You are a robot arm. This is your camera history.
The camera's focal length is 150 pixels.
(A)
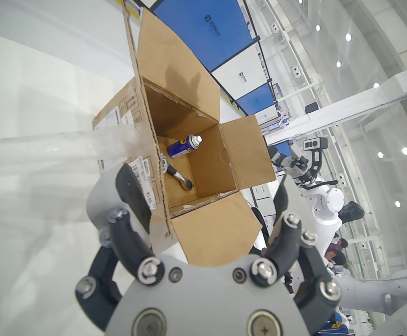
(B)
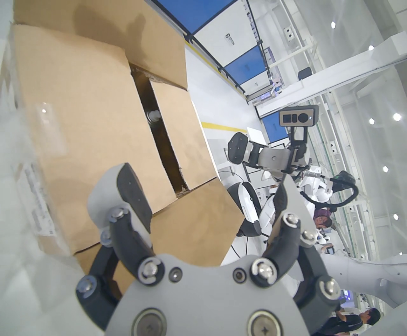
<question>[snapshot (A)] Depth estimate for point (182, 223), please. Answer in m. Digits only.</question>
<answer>0.22</answer>
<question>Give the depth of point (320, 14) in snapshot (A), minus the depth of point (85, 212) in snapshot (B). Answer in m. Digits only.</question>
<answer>3.99</answer>
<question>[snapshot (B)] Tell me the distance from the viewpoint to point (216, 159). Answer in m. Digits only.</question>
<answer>2.25</answer>
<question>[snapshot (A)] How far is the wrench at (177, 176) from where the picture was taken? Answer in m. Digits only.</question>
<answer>0.47</answer>
